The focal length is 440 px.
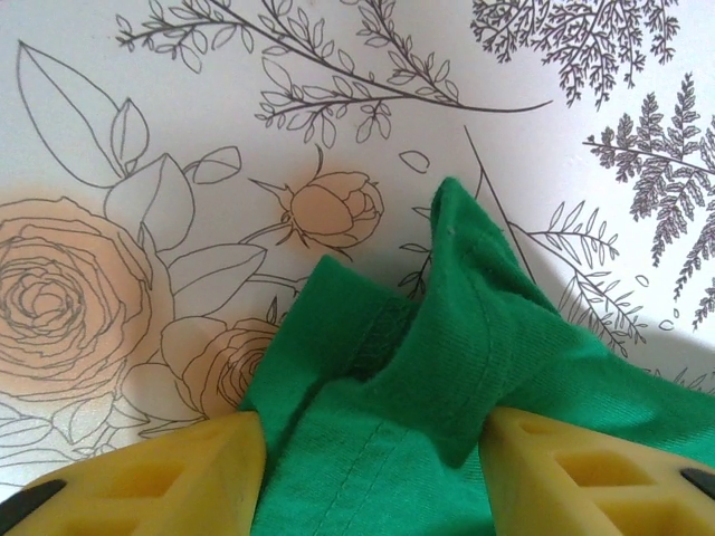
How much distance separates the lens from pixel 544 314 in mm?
93

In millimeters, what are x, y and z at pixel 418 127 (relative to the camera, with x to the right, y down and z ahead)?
(12, -30, 92)

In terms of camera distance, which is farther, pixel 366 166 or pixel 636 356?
pixel 636 356

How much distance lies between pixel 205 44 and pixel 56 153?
0.108ft

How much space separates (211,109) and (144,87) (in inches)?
0.47

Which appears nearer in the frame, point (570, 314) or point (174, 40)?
point (174, 40)

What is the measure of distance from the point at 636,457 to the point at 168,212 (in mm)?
90

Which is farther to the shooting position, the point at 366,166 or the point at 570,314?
the point at 570,314

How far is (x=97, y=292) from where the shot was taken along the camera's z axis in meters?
0.082

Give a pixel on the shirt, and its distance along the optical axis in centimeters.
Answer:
[469, 335], 8.4 centimeters

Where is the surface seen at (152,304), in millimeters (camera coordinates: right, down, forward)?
(-41, 7, 85)

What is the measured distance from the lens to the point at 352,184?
90 mm

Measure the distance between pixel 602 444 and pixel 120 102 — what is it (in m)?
0.102

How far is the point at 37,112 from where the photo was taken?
2.92 inches

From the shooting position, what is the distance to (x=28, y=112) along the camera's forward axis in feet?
0.242

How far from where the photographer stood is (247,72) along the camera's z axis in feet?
0.268

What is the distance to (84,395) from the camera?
84 mm

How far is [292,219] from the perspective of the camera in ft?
0.290
